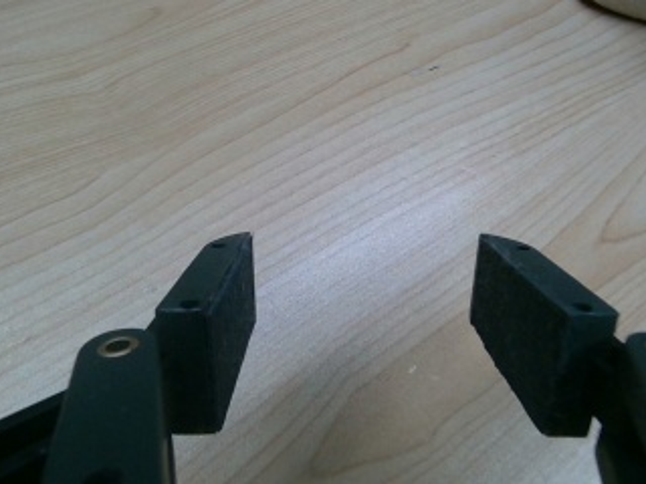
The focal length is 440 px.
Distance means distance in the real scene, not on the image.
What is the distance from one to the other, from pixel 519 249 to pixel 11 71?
0.747 ft

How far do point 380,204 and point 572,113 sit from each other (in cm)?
10.4

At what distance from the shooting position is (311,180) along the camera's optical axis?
0.17 meters

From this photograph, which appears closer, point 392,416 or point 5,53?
point 392,416

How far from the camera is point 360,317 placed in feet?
0.47

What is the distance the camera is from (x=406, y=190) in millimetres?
170

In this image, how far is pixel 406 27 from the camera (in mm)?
227

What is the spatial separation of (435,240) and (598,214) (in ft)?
0.22

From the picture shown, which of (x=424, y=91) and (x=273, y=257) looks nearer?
(x=273, y=257)

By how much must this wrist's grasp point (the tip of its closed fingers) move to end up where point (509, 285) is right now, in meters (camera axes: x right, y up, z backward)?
(0.027, -0.001, 0.028)

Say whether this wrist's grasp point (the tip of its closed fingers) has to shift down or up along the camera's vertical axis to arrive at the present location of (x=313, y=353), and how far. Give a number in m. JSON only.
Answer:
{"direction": "down", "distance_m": 0.027}

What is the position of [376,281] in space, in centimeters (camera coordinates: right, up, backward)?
(1.8, -1.3, -14.9)

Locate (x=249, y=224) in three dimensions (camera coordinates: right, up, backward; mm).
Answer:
(-27, 6, -160)

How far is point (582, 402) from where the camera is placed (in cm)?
7.2

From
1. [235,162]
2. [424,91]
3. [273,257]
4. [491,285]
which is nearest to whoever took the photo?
[491,285]

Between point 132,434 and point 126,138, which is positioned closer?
point 132,434

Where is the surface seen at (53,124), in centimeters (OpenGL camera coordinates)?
(-11.3, 5.0, -18.3)

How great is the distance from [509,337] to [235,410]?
0.08 m

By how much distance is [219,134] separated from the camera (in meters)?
0.18

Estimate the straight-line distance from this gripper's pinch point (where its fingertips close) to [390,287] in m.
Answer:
0.04

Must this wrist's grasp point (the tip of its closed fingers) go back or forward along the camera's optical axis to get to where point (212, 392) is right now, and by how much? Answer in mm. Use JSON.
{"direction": "back", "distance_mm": 40}

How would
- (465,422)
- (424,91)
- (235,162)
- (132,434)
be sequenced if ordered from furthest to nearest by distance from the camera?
(424,91), (235,162), (465,422), (132,434)

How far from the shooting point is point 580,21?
23.4 cm

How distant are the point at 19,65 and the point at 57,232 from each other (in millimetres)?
103

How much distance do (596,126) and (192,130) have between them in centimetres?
17.5

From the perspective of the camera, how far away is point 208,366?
72mm

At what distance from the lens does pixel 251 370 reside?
132 millimetres
